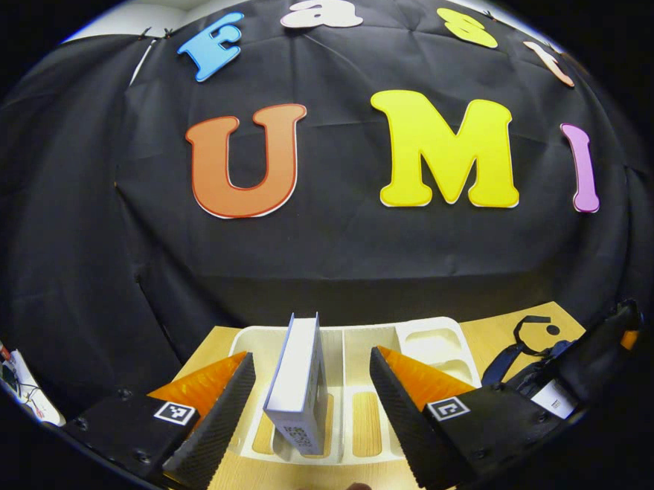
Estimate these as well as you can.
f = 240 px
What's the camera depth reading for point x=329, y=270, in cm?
51.8 cm.
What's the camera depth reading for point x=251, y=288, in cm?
54.9 cm.
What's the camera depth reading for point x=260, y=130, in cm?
44.4 cm.
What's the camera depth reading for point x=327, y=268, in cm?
51.7 cm.
